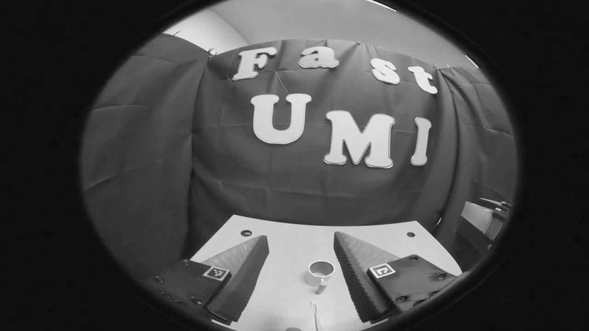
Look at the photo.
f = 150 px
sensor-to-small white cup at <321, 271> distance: 39.9 centimetres
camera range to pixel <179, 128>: 70.6 centimetres
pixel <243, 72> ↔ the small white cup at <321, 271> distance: 134.6 centimetres
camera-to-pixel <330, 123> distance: 75.9 centimetres
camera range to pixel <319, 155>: 76.6 centimetres
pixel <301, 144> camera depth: 77.3 centimetres
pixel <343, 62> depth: 69.9 centimetres
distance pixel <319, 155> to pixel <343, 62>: 76.2 centimetres
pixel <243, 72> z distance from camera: 78.5 centimetres
